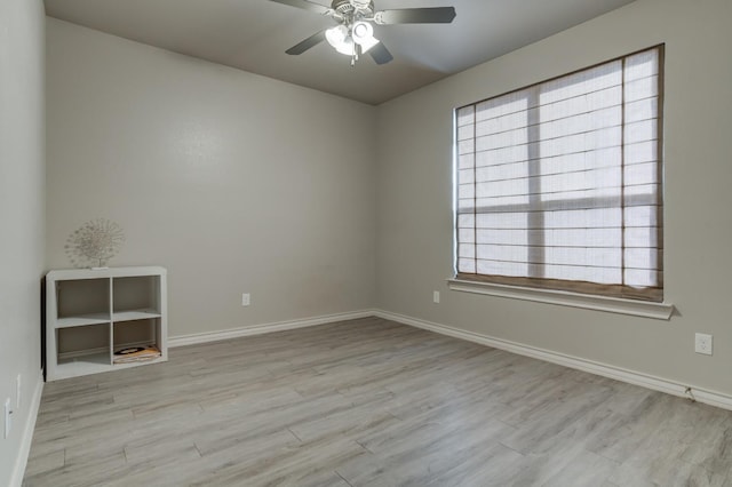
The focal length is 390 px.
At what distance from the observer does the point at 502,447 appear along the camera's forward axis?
1.85 metres

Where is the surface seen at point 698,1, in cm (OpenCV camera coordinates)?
(204, -149, 240)

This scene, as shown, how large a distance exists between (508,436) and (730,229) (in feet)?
5.88

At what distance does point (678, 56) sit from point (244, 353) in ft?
12.3

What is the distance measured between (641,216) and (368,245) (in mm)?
2856

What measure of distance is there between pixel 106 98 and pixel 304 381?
2.73 m

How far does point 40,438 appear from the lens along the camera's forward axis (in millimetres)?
1891

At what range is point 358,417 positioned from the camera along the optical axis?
84.6 inches

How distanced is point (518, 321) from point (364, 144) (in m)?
2.71

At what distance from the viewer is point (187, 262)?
3.53m

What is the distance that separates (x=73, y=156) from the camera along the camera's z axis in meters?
3.02

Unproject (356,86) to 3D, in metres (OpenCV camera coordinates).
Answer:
(-0.10, -1.70, 4.21)

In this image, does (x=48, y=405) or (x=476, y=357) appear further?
(x=476, y=357)

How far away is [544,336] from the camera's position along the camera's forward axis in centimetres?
317

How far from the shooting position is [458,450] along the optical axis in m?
1.83

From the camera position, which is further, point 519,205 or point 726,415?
point 519,205

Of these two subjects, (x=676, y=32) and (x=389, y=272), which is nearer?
(x=676, y=32)

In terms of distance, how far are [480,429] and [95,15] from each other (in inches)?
149

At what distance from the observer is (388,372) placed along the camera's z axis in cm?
287

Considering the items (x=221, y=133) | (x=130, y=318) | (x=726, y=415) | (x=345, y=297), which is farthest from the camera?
(x=345, y=297)

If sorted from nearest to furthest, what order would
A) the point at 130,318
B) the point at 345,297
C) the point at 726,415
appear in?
the point at 726,415 < the point at 130,318 < the point at 345,297

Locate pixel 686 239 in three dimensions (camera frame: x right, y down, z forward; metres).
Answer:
(2.01, -0.03, 2.45)

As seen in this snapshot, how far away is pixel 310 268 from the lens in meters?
4.33
